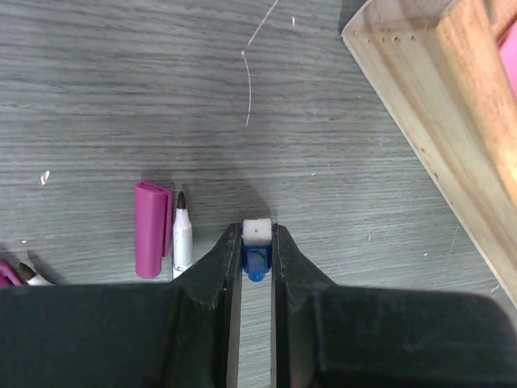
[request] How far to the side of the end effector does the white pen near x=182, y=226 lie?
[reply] Left by 3.0 cm.
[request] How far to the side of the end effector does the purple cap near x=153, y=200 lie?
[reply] Left by 3.8 cm.
